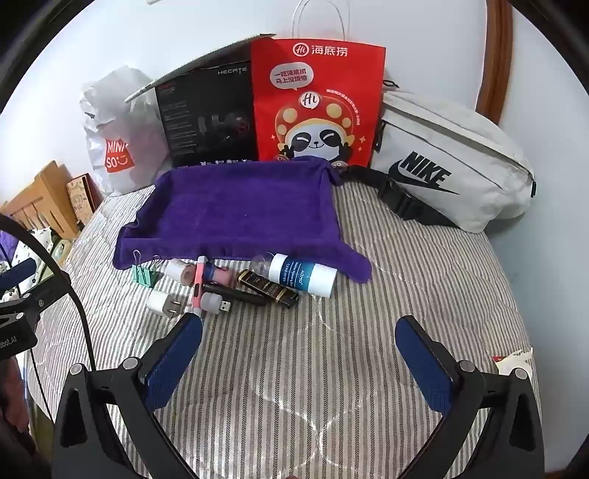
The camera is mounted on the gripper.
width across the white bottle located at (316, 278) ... 3.2 cm.
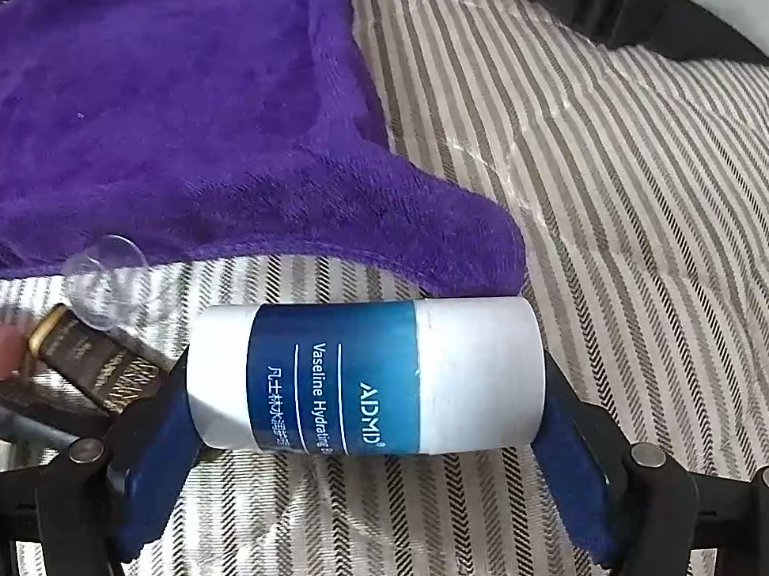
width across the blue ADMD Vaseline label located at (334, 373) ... 3.5 cm.
